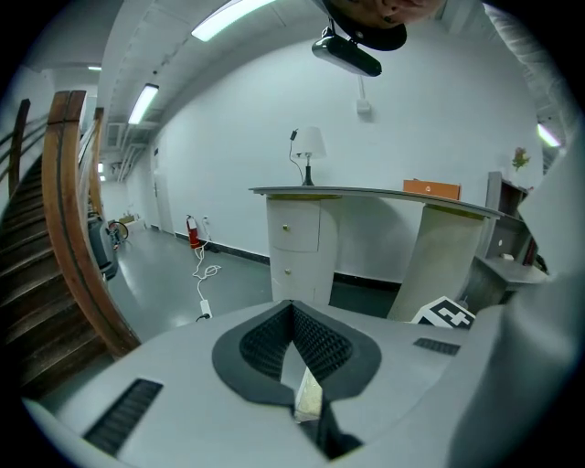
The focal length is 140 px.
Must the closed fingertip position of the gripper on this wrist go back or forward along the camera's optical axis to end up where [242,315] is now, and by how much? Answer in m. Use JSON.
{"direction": "back", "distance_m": 0.027}

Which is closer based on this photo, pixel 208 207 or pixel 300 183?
pixel 300 183

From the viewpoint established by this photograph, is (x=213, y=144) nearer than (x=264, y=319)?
No

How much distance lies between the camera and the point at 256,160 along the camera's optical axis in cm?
112.4

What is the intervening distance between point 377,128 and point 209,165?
5.455 feet

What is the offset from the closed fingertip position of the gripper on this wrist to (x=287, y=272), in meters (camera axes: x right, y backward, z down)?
(-0.027, -0.542, 0.137)

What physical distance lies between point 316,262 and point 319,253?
0.156 ft

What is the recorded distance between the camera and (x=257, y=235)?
4.444 ft

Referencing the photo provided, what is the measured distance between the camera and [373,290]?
0.988 m

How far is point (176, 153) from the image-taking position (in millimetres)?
1625

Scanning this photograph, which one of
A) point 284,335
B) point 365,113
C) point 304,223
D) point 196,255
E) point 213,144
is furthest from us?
point 196,255

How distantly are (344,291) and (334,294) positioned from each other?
9.8cm

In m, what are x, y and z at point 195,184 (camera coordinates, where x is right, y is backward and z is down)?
(-1.283, -1.572, -0.658)

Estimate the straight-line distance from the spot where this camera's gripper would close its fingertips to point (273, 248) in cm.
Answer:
57.1

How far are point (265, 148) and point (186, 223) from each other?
1.823m

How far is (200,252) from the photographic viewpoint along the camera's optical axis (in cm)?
160.0

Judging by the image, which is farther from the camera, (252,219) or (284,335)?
(252,219)

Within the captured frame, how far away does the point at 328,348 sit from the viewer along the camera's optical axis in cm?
6.5

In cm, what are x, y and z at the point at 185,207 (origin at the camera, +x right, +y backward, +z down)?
(-165.0, -182.3, -41.1)

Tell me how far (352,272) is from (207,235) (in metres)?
1.787

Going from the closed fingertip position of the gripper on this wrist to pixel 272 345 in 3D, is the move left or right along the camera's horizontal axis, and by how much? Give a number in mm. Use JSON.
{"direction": "left", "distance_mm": 21}

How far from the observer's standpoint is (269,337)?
0.256ft

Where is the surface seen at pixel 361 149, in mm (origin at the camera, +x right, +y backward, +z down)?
(471, -790, -567)

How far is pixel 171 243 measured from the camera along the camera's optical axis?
190.5 centimetres

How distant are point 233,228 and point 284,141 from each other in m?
1.028

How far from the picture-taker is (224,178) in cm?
133.2

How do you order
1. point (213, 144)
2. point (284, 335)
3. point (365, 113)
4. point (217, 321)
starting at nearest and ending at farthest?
point (217, 321)
point (284, 335)
point (365, 113)
point (213, 144)
